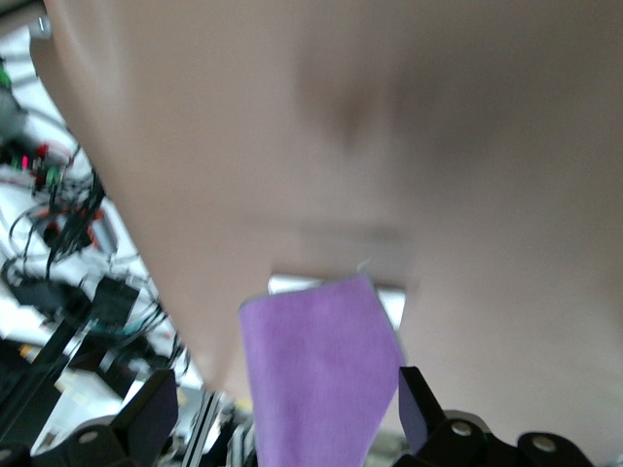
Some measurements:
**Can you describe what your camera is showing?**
A purple cloth is near my dark gripper fingers in front of a smooth brownish surface with a pale object behind the cloth, and a jumble of black cables and equipment is on the left.

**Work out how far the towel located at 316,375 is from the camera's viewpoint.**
About 0.201 m

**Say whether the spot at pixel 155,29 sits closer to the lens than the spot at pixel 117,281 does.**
Yes

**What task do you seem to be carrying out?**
I seem to be handling a piece of cloth, perhaps to wipe, move or fold it.

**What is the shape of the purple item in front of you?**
It is roughly rectangular with rounded corners.

